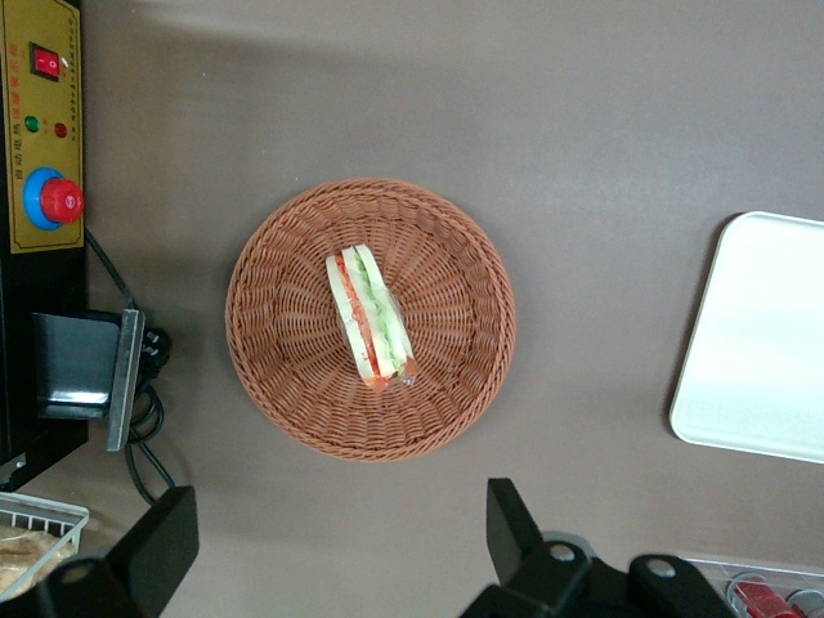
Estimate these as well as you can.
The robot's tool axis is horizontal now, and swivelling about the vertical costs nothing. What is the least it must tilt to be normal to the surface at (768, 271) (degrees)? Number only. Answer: 89
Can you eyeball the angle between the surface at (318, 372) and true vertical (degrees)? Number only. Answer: 88
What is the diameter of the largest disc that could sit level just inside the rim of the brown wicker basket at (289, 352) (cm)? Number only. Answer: 27.3
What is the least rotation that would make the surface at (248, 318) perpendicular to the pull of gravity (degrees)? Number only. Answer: 60
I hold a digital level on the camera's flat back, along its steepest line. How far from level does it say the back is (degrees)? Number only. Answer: 11
